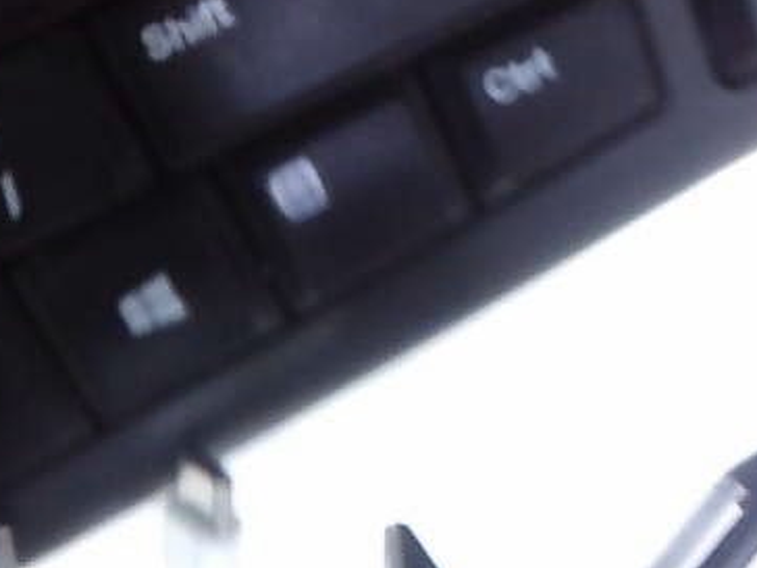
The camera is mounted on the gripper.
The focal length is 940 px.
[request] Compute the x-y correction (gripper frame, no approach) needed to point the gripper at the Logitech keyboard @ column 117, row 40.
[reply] 0.007 m left, 0.046 m up
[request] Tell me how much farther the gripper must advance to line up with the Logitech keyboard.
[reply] 0.018 m
